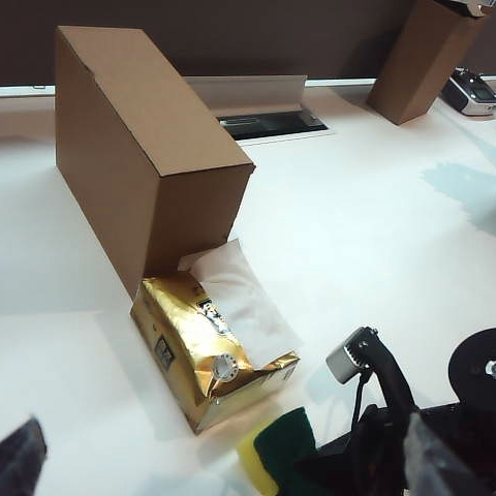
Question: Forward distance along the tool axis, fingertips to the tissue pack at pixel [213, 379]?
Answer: ~8.6 in

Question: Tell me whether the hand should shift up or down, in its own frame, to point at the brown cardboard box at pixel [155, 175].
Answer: Down

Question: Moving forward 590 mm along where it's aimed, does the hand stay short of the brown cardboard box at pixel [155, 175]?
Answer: No

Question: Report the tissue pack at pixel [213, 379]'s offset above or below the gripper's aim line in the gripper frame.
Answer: 7.8 in down

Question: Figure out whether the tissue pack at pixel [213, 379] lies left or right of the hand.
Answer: Left

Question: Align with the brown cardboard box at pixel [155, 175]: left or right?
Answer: Left

